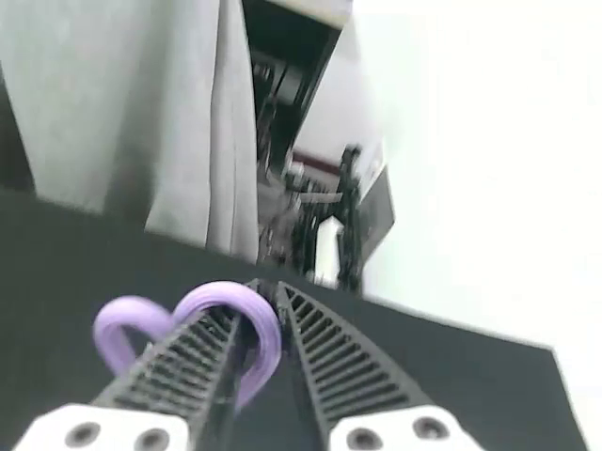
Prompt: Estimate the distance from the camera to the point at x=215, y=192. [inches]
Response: ~29.6 in

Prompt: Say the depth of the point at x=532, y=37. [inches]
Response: ~34.3 in

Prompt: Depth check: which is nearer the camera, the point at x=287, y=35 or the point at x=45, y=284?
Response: the point at x=45, y=284

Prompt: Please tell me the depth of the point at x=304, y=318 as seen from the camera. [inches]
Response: ~4.4 in

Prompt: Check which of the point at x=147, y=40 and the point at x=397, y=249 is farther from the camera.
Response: the point at x=397, y=249

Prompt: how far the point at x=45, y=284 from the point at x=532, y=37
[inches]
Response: ~38.0 in

